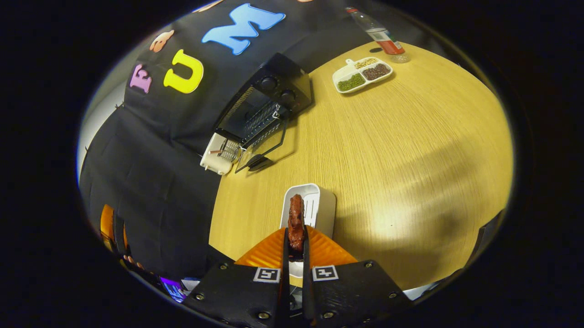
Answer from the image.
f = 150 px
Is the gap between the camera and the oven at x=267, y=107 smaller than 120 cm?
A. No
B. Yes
B. Yes
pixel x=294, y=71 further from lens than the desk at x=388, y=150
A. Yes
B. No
A. Yes
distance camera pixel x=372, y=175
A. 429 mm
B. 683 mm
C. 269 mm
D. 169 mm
D. 169 mm
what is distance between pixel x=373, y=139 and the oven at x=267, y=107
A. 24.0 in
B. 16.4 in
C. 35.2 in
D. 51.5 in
B. 16.4 in
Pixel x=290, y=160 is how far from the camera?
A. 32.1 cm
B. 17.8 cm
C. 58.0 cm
A. 32.1 cm
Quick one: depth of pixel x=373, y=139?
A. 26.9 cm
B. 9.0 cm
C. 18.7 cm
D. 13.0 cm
C. 18.7 cm
